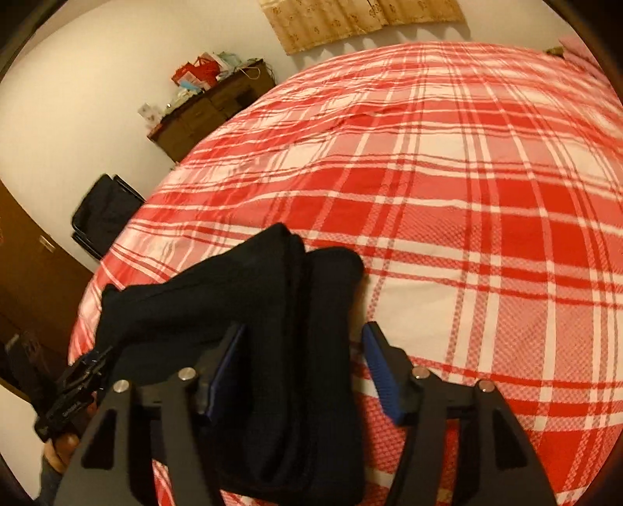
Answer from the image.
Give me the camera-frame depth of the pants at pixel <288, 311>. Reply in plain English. The depth at the pants at pixel <288, 311> is 11.9cm.
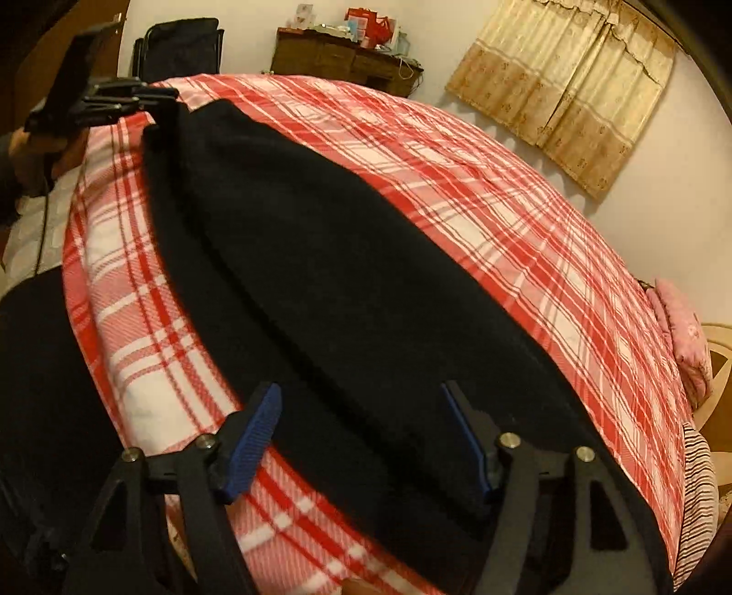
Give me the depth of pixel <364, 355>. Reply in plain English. The depth at pixel <364, 355> is 13.4cm.
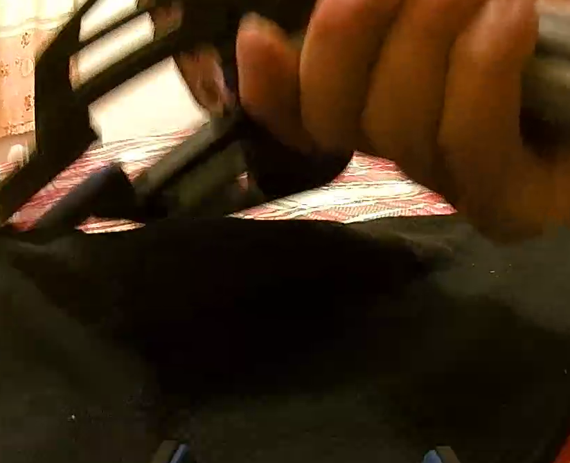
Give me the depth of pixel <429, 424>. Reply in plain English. The depth at pixel <429, 424> is 12.5cm.
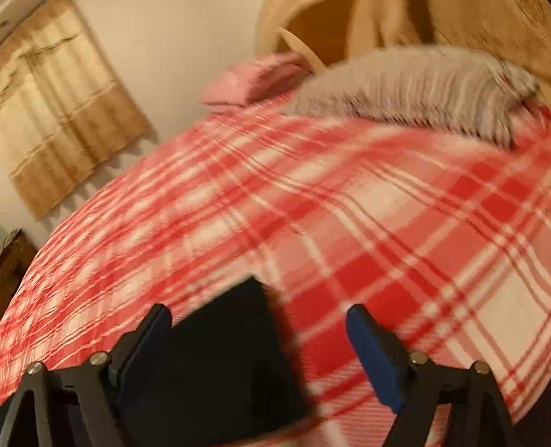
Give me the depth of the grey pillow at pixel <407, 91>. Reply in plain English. The depth at the grey pillow at pixel <407, 91> is 35.7cm.
